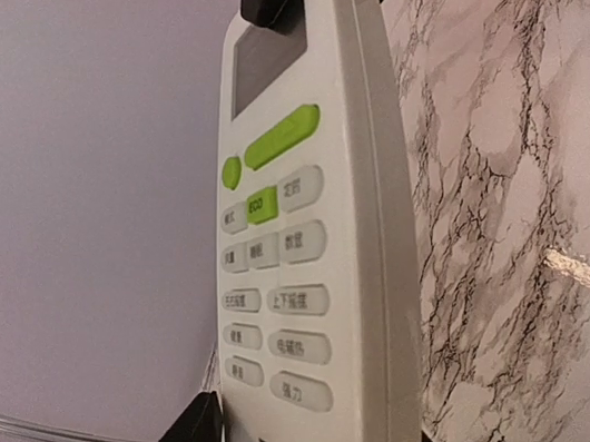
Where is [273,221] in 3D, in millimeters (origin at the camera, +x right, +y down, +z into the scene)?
(-4, 0, 74)

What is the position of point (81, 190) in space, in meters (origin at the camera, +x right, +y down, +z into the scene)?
(-0.322, -0.045, 0.505)

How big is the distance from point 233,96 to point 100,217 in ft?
1.69

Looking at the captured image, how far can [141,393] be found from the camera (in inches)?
25.32

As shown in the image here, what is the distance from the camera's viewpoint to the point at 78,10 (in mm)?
421

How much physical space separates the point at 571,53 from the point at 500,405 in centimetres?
21.2

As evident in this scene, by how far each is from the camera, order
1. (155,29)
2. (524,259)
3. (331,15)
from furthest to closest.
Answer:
(155,29), (524,259), (331,15)

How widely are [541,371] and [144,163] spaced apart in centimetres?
53.7

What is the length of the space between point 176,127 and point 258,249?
19.65 inches

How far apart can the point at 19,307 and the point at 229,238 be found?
0.64m

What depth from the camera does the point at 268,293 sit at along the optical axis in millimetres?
74

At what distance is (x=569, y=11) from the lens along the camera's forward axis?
0.17 m

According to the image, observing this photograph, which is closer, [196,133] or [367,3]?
[367,3]

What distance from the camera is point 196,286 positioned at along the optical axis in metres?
0.61

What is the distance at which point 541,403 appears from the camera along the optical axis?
0.15m

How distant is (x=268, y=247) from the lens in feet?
0.25

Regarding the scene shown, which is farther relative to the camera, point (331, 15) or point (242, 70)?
point (242, 70)

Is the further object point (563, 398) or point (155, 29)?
point (155, 29)

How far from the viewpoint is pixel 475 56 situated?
24.9 cm

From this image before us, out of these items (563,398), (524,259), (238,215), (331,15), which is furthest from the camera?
(524,259)

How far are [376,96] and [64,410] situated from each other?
0.83 m

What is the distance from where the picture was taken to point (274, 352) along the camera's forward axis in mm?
70

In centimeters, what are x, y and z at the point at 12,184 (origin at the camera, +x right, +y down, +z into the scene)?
(-43.2, -5.5, 46.2)
